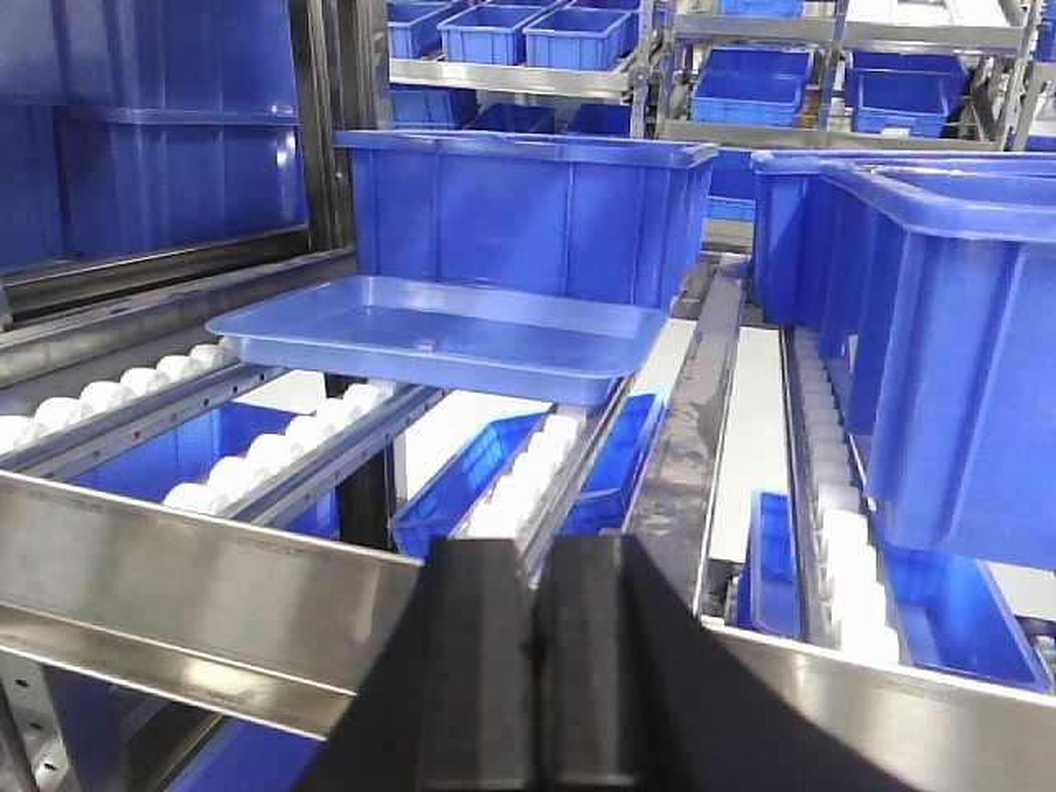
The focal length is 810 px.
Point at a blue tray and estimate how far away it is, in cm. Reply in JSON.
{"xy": [438, 330], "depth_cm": 74.7}
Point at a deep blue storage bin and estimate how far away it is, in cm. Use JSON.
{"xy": [520, 216], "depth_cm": 82.2}
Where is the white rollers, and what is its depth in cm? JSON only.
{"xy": [266, 454], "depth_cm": 47.4}
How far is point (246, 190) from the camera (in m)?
1.05
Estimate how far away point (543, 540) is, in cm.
41.6
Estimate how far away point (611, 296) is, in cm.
82.6
